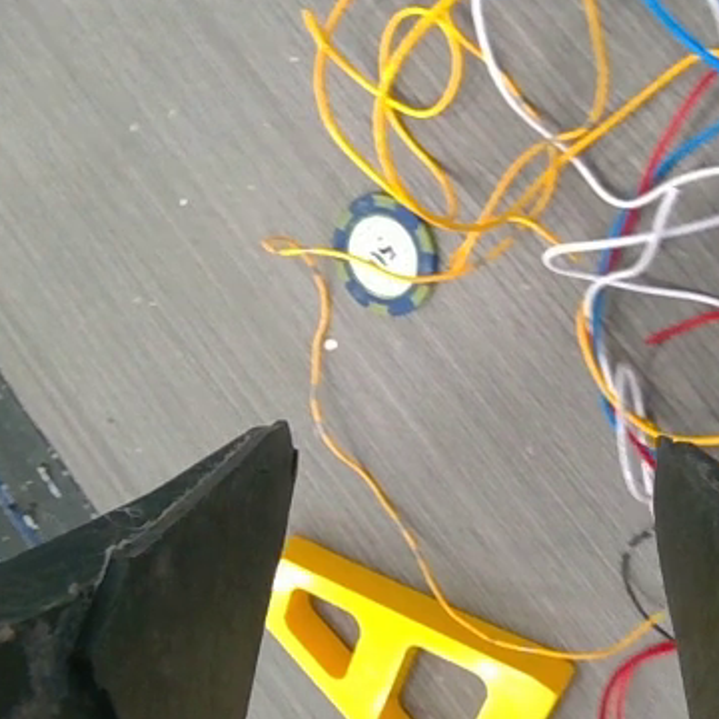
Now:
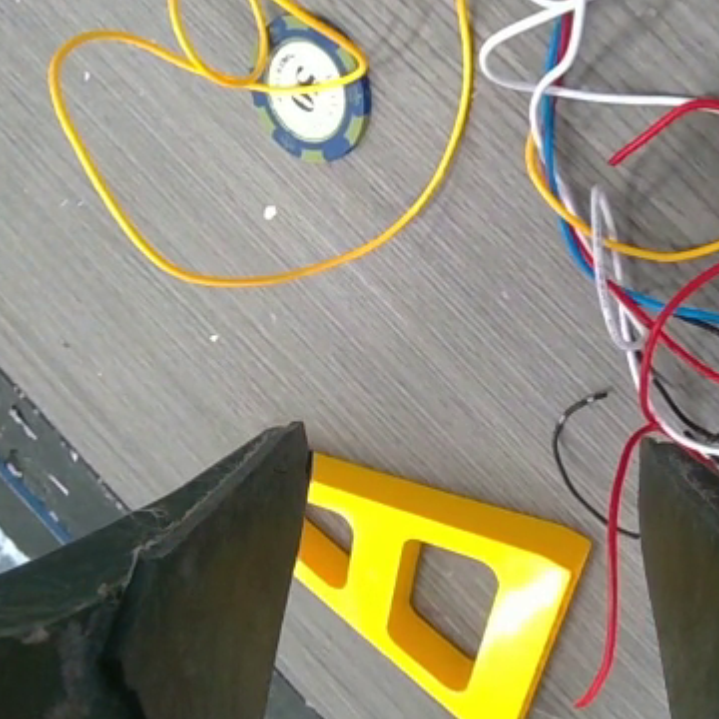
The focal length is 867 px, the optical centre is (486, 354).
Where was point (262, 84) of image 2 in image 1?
[343, 243]
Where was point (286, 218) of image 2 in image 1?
[344, 352]
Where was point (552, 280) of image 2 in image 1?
[572, 445]
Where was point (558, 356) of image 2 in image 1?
[567, 507]
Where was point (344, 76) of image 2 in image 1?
[419, 252]
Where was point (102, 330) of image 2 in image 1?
[149, 413]
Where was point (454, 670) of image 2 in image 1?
out of view
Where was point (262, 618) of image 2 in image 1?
on the gripper
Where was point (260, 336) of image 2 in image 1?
[300, 445]
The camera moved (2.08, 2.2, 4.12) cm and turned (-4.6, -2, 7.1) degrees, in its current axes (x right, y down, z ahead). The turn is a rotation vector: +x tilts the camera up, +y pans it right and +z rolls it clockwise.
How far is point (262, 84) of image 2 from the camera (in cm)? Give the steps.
Same point in image 1: (343, 243)
Lens distortion: small
Corrected for the turn = (343, 243) rotated by (4.6, 2, -7.1) degrees = (355, 189)
Shift in y = 189 - 84 = 105 px
Pixels from centre = 189 - 354 = -165 px
Depth = (focal length * move down - pixels from centre * move ahead) / shift = (867 * 2.2 - (-165) * 4.12) / 105 = (1907.4 - (-679.8)) / 105 = 2587.2 / 105 = 24.6 cm
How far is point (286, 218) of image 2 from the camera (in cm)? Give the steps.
Same point in image 1: (344, 352)
Lens distortion: small
Corrected for the turn = (344, 352) rotated by (4.6, 2, -7.1) degrees = (371, 298)
Shift in x = 371 - 286 = 85 px
Pixels from centre = 371 - 486 = -115 px
Depth = (focal length * move right - pixels from centre * move ahead) / shift = (867 * 2.08 - (-115) * 4.12) / 85 = (1803.36 - (-473.8)) / 85 = 2277.16 / 85 = 26.8 cm
